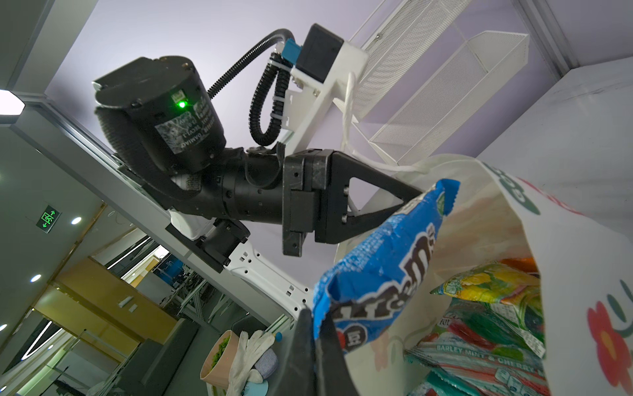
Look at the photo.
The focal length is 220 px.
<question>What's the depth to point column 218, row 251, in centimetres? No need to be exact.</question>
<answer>Around 41 centimetres.</answer>
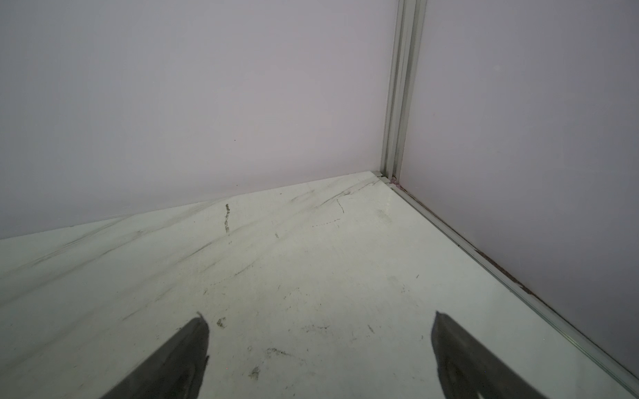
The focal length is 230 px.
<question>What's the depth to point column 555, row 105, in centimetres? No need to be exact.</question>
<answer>Around 24 centimetres.</answer>
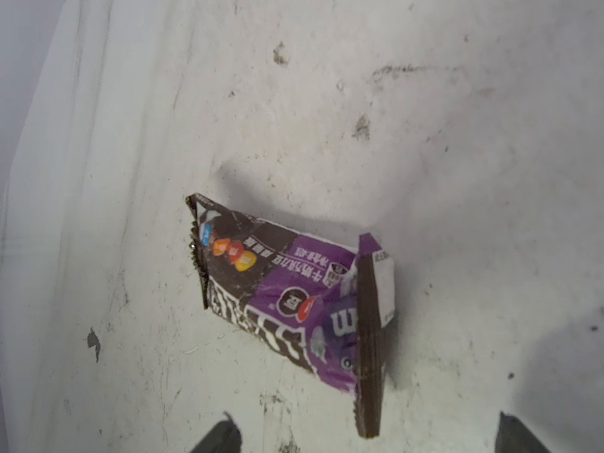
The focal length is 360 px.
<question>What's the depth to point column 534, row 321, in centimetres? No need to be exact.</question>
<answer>Around 9 centimetres.</answer>
